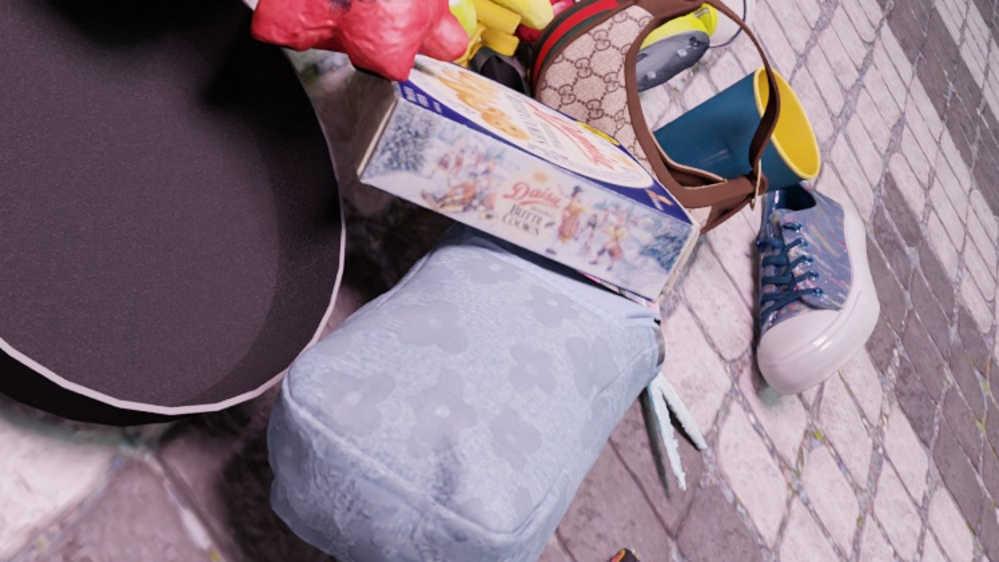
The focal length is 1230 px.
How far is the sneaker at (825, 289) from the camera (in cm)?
91.8
